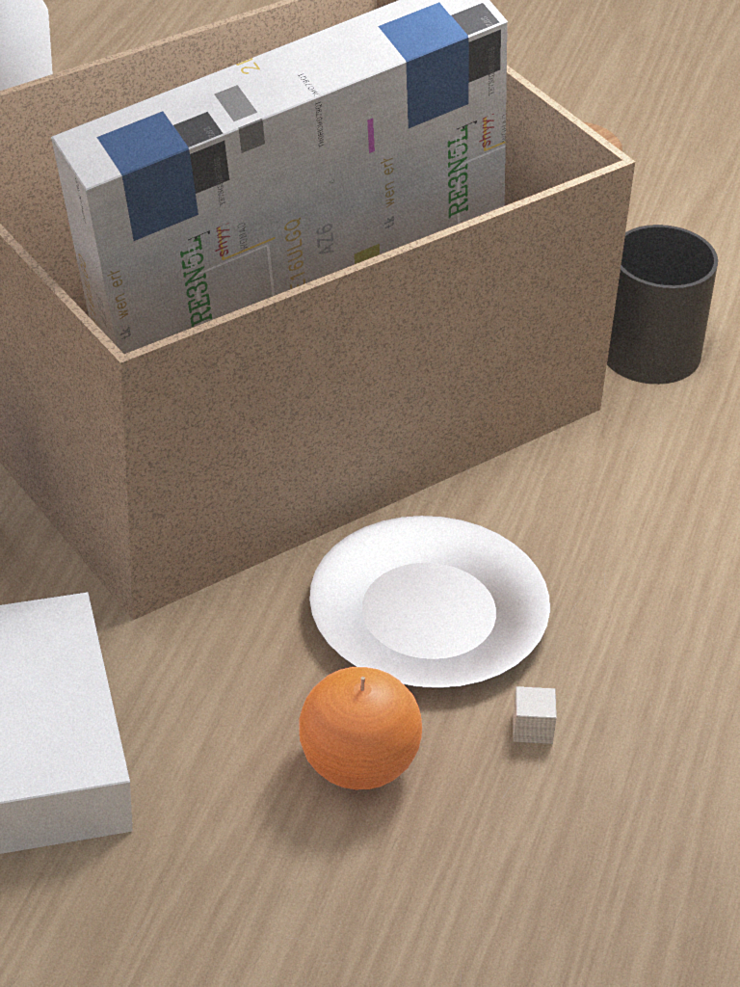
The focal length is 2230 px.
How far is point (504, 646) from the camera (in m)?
1.460
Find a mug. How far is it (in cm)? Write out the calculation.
Pixel: (660, 313)
Edges: (652, 384), (674, 226)
Size in the image = sqrt((674 - 652)**2 + (384 - 226)**2) = 160 px
Real size ~ 11.9 cm
Distance from the camera = focal length * real size / size in the image = 2230 * 11.9 / 160 = 165.9 cm
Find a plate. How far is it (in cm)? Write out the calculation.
Pixel: (430, 600)
Edges: (310, 601), (548, 601)
Size in the image = 548 - 310 = 238 px
Real size ~ 15.8 cm
Distance from the camera = focal length * real size / size in the image = 2230 * 15.8 / 238 = 148.0 cm
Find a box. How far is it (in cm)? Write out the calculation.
Pixel: (287, 167)
Edges: (75, 249), (506, 82)
Size in the image = sqrt((506 - 75)**2 + (249 - 82)**2) = 462 px
Real size ~ 29.7 cm
Distance from the camera = focal length * real size / size in the image = 2230 * 29.7 / 462 = 143.4 cm
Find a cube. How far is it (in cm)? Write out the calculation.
Pixel: (534, 715)
Edges: (533, 742), (536, 688)
Size in the image = sqrt((536 - 533)**2 + (742 - 688)**2) = 54 px
Real size ~ 3.5 cm
Distance from the camera = focal length * real size / size in the image = 2230 * 3.5 / 54 = 144.5 cm
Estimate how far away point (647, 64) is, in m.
2.014
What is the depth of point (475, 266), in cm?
147.3
